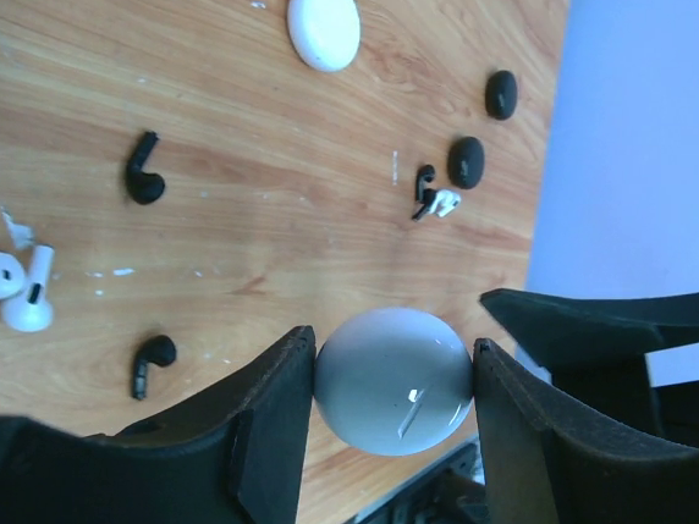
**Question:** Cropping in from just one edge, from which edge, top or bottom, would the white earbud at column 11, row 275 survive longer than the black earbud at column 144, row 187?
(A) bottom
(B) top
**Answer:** B

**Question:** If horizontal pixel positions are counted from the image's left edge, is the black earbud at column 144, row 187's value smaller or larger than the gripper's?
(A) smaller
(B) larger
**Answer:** A

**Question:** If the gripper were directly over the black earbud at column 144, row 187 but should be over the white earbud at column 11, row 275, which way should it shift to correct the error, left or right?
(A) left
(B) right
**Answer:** A

